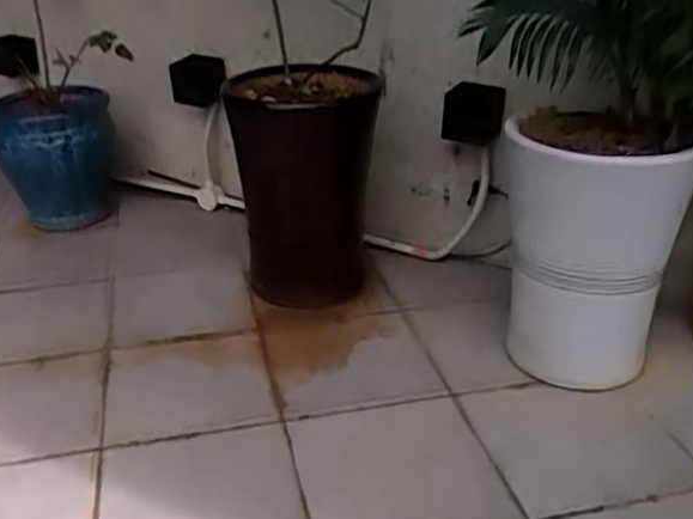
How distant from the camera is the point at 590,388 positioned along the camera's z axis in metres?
1.297

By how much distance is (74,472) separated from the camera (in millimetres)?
1145

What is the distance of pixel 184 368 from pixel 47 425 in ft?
0.834

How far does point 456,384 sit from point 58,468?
26.82 inches

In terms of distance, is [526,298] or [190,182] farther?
[190,182]

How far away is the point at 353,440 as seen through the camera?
1227mm

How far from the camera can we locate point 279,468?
3.867ft

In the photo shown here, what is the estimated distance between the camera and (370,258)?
1.847 metres

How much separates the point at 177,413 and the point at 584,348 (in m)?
0.689

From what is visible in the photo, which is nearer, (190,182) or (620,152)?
(620,152)

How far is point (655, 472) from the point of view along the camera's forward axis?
1150 mm

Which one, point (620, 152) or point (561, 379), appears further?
point (561, 379)

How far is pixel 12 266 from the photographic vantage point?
1821mm

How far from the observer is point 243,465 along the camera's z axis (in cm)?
116.4

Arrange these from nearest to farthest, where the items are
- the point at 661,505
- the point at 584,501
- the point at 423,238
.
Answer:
the point at 661,505 → the point at 584,501 → the point at 423,238

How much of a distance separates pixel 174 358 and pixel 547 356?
67.7 cm

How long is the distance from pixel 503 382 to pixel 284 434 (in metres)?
0.392

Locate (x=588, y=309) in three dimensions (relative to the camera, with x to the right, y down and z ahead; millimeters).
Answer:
(404, 83, 1269)

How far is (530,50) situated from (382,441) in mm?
648

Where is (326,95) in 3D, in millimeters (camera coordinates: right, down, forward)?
(-40, -323, 1472)

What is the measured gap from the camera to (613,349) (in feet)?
4.143

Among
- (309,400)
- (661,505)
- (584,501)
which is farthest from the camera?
(309,400)

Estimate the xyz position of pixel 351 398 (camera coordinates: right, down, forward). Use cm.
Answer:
(0.8, 24.2, 130.1)
